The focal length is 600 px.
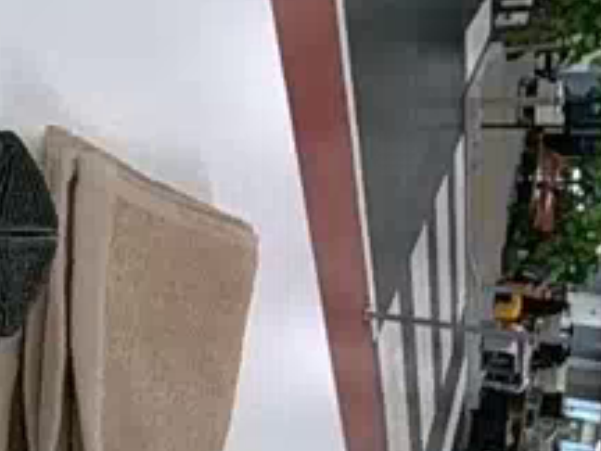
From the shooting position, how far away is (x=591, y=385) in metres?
8.714

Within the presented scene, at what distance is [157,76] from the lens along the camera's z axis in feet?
1.128

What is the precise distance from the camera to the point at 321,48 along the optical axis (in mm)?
2628

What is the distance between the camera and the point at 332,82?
9.045 ft

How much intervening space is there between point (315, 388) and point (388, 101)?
324.1cm

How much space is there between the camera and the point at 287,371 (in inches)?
21.56

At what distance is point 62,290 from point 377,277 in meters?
3.514

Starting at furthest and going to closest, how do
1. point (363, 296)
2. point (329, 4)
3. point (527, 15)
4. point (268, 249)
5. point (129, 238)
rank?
point (527, 15)
point (363, 296)
point (329, 4)
point (268, 249)
point (129, 238)

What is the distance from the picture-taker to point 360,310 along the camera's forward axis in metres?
3.366

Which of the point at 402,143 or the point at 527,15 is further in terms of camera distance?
the point at 527,15

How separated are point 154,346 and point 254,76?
222 millimetres

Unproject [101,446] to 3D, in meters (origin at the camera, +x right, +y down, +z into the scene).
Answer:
(-0.091, 0.101, 0.268)

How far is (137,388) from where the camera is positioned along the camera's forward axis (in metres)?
0.317

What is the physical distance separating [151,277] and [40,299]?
73 millimetres

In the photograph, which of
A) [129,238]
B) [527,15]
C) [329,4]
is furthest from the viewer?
[527,15]

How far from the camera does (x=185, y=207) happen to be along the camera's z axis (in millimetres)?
328

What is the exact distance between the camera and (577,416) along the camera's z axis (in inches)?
338.59

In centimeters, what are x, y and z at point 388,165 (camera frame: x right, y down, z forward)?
(53.2, -36.8, 378.1)

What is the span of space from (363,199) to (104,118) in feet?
10.078

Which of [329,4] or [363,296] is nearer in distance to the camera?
[329,4]

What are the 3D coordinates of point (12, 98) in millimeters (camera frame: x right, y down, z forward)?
(-125, -55, 252)

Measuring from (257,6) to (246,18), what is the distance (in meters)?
0.019
